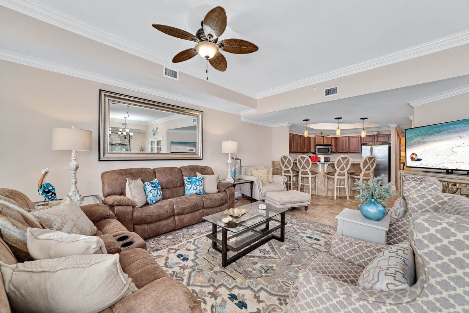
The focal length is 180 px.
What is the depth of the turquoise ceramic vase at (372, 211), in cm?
192.1
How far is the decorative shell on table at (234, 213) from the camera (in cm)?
246.3
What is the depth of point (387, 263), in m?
0.90
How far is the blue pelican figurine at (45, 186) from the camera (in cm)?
195.7
